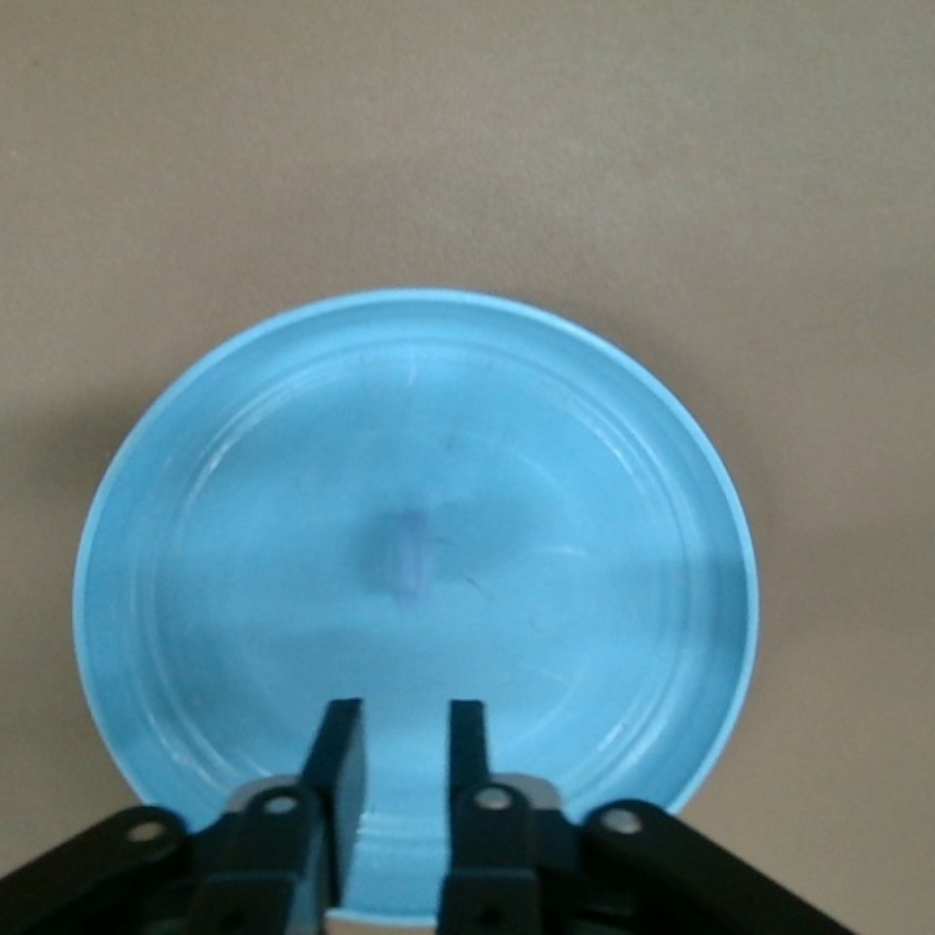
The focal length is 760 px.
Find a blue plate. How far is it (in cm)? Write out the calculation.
Pixel: (404, 501)
Edge pixels: (102, 729), (716, 455)
Size in pixels = √((716 − 102)² + (729 − 455)²) = 672 px
True size ≈ 19.4 cm
Depth = focal length × true size ÷ size in pixels = 760 × 19.4 ÷ 672 = 21.9 cm
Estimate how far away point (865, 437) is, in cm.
23.2
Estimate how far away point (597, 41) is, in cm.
20.4
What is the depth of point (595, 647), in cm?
23.7
